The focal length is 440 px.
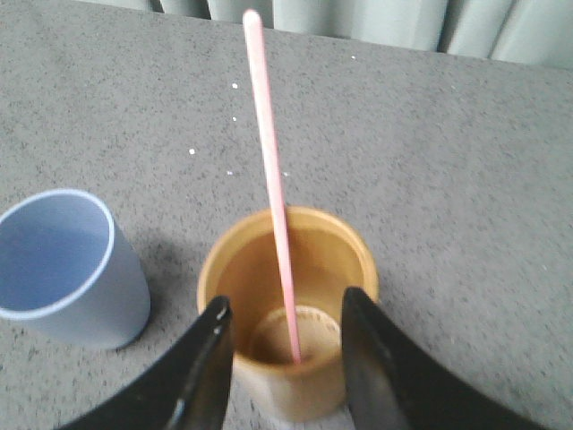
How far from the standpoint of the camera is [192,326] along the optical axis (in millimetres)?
95

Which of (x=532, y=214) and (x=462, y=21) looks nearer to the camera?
(x=532, y=214)

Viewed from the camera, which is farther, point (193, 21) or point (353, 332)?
point (193, 21)

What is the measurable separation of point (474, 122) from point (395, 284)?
0.189m

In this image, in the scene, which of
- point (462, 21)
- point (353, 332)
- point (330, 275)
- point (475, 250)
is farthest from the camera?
point (462, 21)

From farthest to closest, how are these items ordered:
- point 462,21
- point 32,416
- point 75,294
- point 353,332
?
point 462,21, point 32,416, point 75,294, point 353,332

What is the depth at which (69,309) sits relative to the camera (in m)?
0.229

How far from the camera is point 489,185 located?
379 millimetres

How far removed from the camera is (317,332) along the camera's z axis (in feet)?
0.989

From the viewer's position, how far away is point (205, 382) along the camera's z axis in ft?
0.259

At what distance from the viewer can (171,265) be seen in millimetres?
353

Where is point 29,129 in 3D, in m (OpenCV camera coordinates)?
(-0.257, -0.076, 0.450)

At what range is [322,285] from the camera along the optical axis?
0.889 feet

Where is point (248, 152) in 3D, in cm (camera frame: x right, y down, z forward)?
(-3.3, -4.9, 41.6)

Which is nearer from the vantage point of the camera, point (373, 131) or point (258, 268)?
point (258, 268)

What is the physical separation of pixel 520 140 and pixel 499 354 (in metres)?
0.203

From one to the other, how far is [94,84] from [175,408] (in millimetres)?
486

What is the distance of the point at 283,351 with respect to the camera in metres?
0.296

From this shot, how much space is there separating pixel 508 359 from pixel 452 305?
0.048 meters

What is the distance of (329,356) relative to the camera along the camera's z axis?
7.17 inches

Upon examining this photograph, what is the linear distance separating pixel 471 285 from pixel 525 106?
0.205 metres

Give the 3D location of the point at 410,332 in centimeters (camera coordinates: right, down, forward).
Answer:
(8.9, 9.0, 31.3)
